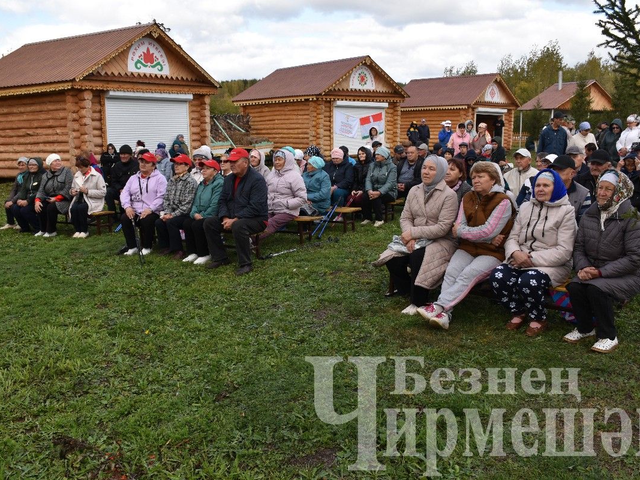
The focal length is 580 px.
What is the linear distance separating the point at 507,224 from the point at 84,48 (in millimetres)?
14425

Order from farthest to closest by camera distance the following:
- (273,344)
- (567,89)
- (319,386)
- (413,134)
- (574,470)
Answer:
(567,89)
(413,134)
(273,344)
(319,386)
(574,470)

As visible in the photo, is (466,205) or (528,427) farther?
(466,205)

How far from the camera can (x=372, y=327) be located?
5.35 m

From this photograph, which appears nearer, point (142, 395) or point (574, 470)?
point (574, 470)

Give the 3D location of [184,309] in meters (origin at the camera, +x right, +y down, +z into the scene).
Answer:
(-1.42, 0.73, 6.05)

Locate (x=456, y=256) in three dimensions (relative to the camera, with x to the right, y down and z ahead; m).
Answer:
(1.30, 0.16, 5.55)

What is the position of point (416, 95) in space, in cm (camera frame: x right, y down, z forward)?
(494, -740, 2964)

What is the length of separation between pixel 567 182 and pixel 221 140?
64.2ft

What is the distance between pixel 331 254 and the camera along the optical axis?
818 cm

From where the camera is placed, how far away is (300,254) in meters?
8.30

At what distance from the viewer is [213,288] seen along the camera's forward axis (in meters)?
6.75

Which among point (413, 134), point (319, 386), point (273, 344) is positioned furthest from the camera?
point (413, 134)

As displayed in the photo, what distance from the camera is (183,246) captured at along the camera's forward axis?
28.2 feet

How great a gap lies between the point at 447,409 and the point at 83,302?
428 cm

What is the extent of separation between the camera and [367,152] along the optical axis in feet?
36.2

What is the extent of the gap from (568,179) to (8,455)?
5.81 meters

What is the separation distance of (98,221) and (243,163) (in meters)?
3.87

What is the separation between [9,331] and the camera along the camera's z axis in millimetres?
5539

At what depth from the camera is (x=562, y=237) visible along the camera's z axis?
5.10 metres

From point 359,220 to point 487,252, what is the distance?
216 inches

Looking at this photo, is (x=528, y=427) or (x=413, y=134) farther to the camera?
(x=413, y=134)

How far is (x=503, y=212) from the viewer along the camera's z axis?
5301 millimetres
